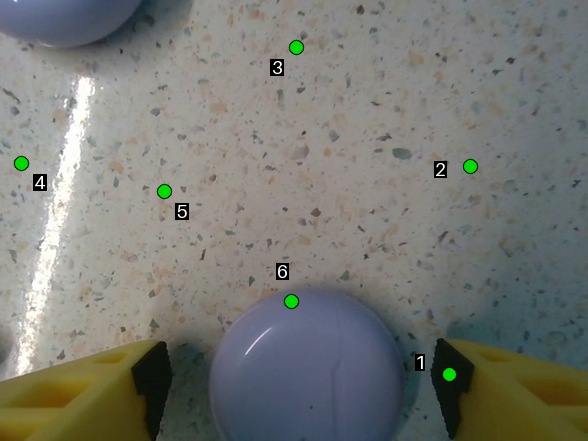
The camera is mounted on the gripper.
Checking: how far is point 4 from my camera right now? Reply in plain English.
Somewhere near 3.8 inches.
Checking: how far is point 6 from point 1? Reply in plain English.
Close to 1.6 inches.
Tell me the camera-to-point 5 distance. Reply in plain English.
3.9 inches, roughly.
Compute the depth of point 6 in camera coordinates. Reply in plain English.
Looks like 3.5 inches.
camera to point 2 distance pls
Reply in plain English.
I'd say 4.1 inches.
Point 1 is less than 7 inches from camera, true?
yes
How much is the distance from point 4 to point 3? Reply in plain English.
Around 3.2 inches.
